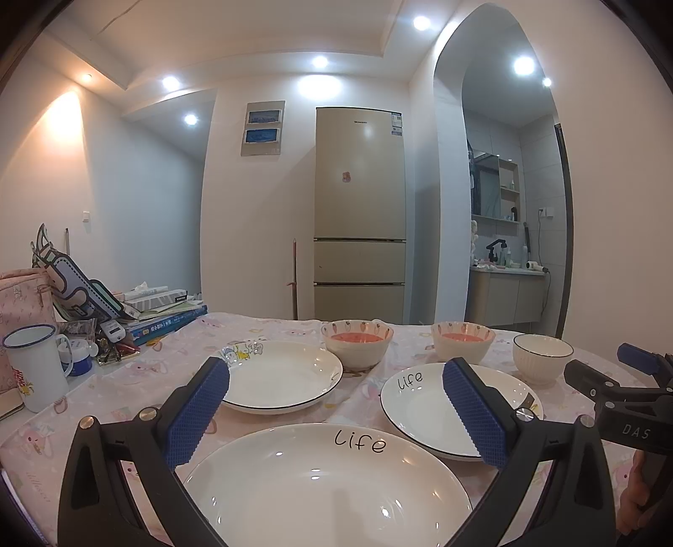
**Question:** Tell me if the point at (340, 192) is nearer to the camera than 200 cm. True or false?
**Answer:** true

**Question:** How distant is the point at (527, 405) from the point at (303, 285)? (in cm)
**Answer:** 155 cm

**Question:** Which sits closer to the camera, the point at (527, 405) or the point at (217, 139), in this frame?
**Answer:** the point at (527, 405)

